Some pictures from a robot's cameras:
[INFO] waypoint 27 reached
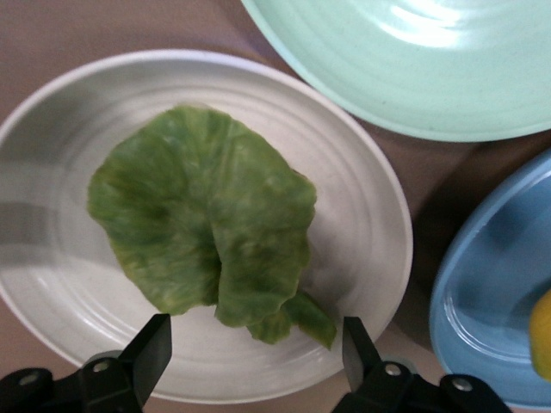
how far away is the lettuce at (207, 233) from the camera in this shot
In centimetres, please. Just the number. 15.2
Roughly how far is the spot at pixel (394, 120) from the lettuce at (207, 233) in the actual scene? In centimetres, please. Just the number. 9.2
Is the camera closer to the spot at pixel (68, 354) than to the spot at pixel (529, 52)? Nope
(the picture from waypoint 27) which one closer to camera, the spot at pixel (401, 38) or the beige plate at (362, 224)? spot at pixel (401, 38)
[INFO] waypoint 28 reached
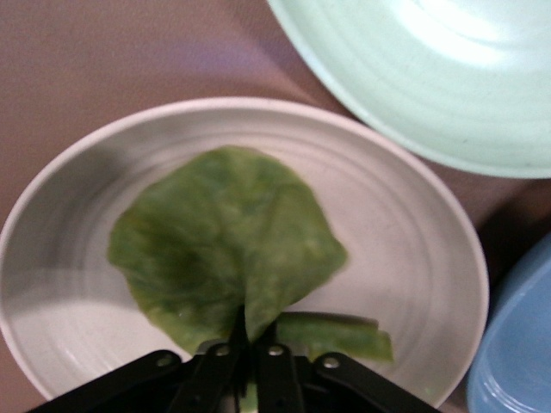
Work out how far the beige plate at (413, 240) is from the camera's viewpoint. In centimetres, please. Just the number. 13.9
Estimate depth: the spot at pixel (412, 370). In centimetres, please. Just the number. 15.3
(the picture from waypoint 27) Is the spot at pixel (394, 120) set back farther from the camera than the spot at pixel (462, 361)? Nope
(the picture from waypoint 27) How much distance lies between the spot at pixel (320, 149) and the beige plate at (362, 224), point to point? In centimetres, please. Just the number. 4.4
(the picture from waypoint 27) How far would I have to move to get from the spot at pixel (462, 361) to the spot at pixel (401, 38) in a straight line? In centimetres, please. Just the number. 18.7
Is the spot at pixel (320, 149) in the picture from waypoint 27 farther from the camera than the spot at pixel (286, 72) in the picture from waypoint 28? Yep
